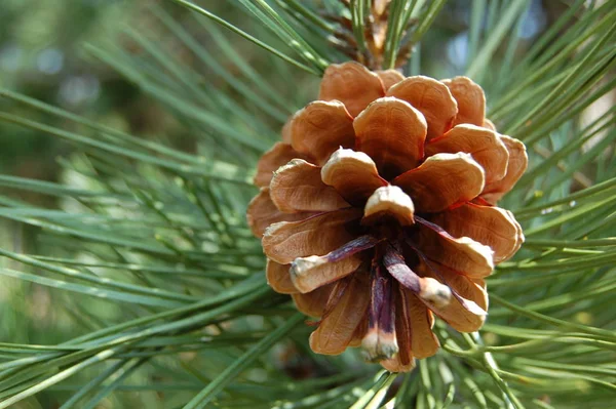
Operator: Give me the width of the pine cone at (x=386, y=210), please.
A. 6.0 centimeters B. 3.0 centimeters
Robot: A
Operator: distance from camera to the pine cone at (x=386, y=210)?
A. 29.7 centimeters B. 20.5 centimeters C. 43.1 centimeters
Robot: B
